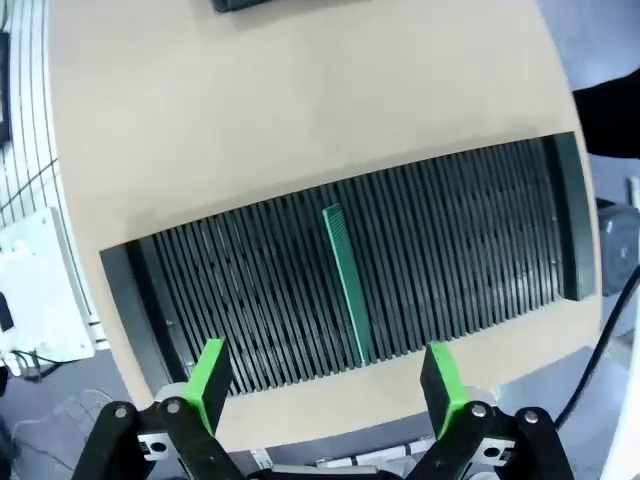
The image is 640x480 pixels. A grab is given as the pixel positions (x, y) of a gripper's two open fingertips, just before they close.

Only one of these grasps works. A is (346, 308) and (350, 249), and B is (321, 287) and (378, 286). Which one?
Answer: B

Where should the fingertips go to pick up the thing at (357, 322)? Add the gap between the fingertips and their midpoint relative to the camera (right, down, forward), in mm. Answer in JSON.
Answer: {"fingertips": [[331, 294], [369, 284]], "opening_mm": 34, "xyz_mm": [27, 34, 311]}

